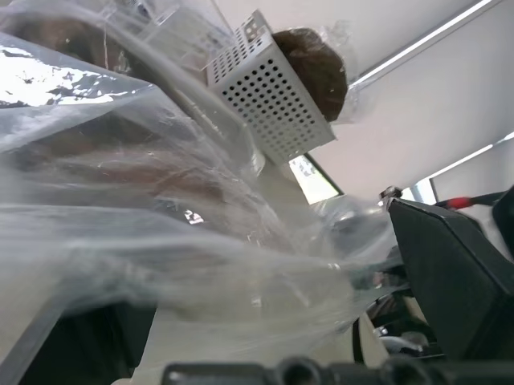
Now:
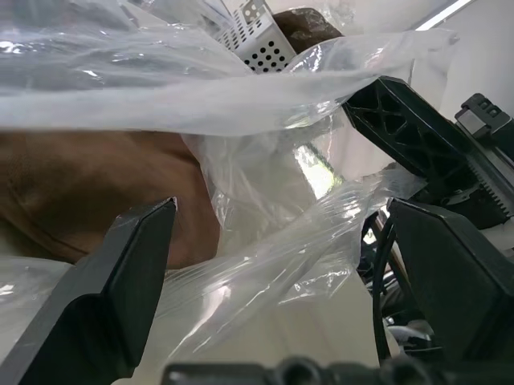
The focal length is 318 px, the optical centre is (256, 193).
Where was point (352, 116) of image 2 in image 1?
moved
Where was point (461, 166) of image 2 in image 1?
moved
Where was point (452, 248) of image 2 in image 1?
on the gripper
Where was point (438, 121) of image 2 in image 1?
moved
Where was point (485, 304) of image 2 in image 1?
on the gripper
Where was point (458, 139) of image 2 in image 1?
moved
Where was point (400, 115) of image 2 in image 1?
moved
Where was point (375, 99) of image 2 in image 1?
moved
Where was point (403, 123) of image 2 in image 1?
moved
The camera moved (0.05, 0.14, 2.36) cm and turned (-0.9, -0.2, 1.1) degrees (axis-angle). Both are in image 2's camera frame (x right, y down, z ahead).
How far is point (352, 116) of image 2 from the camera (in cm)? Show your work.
In image 1: it moved, so can't triangulate
Depth by eye: about 13.9 cm
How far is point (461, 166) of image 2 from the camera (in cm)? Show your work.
In image 1: it moved, so can't triangulate
Depth by eye: about 12.3 cm
